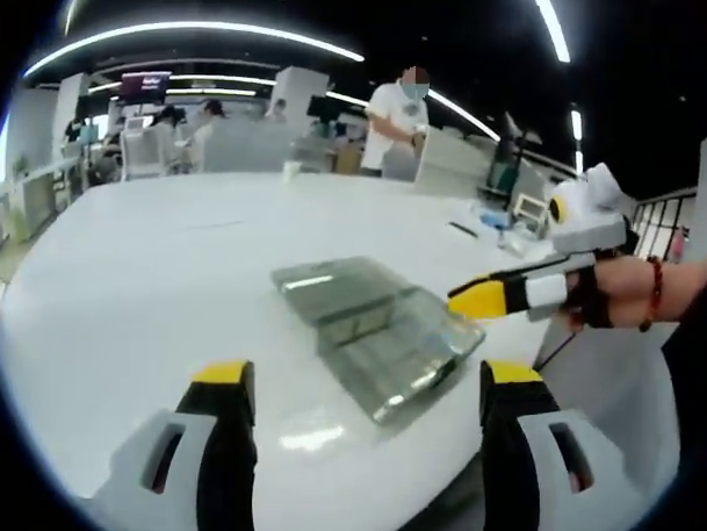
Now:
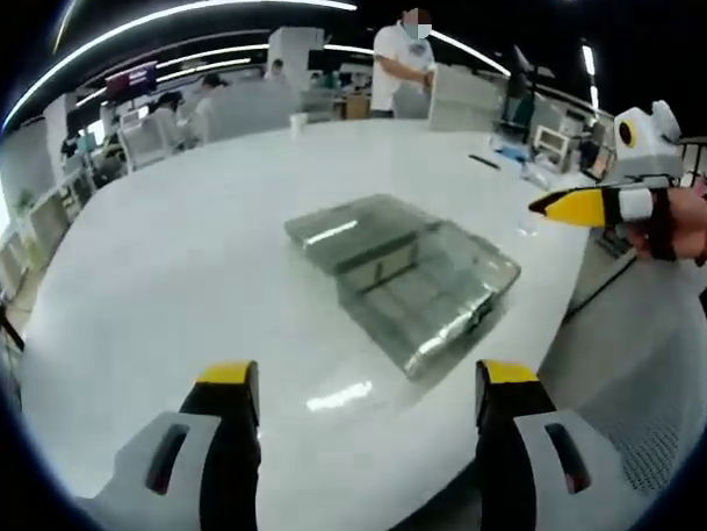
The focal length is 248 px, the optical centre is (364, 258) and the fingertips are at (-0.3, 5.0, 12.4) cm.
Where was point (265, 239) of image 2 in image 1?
[249, 281]
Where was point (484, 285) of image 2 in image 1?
[450, 347]
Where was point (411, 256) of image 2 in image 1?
[386, 317]
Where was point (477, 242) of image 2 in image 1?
[447, 308]
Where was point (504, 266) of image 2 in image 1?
[470, 330]
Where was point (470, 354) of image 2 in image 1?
[433, 408]
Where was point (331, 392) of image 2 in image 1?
[304, 432]
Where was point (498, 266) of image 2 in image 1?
[464, 330]
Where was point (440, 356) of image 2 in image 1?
[407, 407]
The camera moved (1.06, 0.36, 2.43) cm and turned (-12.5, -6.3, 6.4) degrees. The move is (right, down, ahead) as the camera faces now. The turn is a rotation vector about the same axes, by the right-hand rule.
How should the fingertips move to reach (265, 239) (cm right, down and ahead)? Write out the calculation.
Match in image 1: (249, 281)
Lens distortion: too large to triangulate
Depth ≈ 32.2 cm
Right of the camera ≈ -13.7 cm
Down from the camera ≈ -2.5 cm
Offset = (right, down, depth) − fingertips = (-13.7, -2.5, 32.2) − (-0.3, 5.0, 12.4) = (-13.4, -7.5, 19.8) cm
If I closed now, would that point be between the fingertips? no
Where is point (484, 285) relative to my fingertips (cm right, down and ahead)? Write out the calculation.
Match in image 1: (450, 347)
Lens distortion: small
With the camera's turn undone = (450, 347) rotated by (12.5, 6.3, -6.4) degrees = (483, 281)
Disparity in y = 281 − 285 = -4 px, too small to triangulate
Depth ≈ 26.3 cm
Right of the camera ≈ 14.0 cm
Down from the camera ≈ 3.1 cm
Offset = (right, down, depth) − fingertips = (14.0, 3.1, 26.3) − (-0.3, 5.0, 12.4) = (14.3, -1.9, 13.9) cm
If I closed now, would that point be between the fingertips? no
